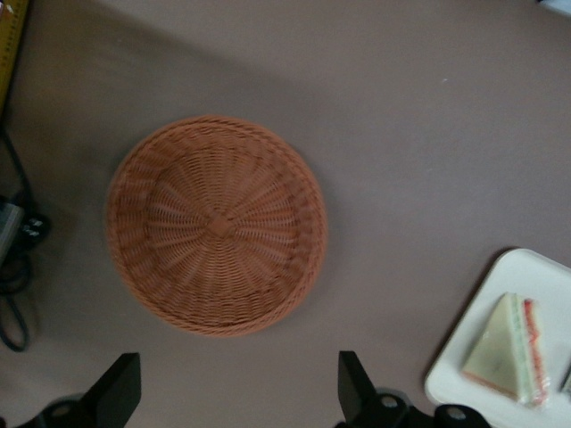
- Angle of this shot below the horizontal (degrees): 81
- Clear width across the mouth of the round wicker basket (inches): 10.8
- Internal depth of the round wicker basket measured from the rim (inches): 1.7
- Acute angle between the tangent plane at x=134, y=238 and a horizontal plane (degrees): 55
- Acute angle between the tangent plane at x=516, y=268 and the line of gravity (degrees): 86
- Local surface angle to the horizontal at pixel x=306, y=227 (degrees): 57
